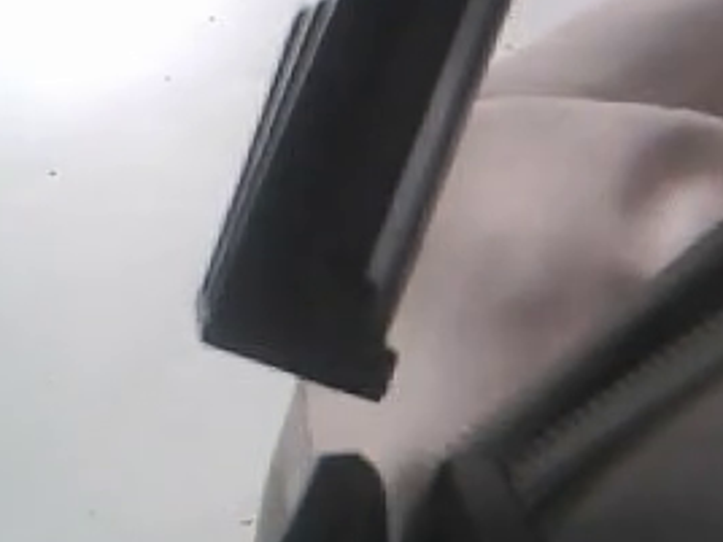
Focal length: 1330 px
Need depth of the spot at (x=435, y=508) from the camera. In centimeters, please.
around 11.0 cm
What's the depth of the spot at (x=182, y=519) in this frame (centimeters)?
around 34.6 cm
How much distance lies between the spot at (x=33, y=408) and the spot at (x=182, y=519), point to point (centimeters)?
around 5.9 cm
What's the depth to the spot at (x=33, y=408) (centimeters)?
around 37.4 cm
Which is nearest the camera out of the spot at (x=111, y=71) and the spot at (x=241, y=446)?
the spot at (x=241, y=446)
